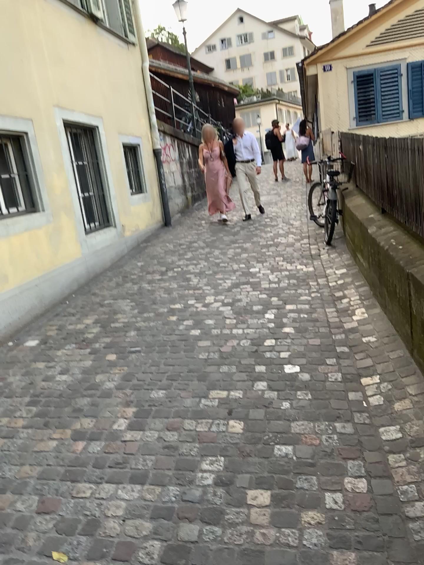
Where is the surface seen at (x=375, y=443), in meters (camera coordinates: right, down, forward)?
(0.76, 0.77, 2.22)

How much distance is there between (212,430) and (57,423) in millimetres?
890

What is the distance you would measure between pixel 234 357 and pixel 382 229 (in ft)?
4.87

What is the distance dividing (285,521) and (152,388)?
4.25ft

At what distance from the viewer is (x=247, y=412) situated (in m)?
2.59

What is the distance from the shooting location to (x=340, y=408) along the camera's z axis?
2.52 metres

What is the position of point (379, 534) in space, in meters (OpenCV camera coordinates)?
(0.62, 0.94, 1.76)

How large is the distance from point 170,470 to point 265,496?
47cm

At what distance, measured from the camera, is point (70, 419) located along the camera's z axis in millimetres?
2680

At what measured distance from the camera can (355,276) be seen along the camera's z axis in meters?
4.52

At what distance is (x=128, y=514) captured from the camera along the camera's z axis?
1959mm

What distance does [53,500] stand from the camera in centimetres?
208

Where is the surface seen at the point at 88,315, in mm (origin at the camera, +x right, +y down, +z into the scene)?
(-1137, 318, 4312)

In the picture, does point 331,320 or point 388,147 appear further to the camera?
point 331,320

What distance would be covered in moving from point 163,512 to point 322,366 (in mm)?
1426

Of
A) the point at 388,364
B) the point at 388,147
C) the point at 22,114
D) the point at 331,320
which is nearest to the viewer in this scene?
the point at 388,364

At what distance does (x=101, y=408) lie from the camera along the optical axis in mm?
2764

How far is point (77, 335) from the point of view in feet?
12.7

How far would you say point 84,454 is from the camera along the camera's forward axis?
2363 mm

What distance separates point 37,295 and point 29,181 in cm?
126

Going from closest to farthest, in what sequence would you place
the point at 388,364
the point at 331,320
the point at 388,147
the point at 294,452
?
the point at 294,452 < the point at 388,364 < the point at 388,147 < the point at 331,320

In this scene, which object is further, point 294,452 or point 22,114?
point 22,114

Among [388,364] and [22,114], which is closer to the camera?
[388,364]
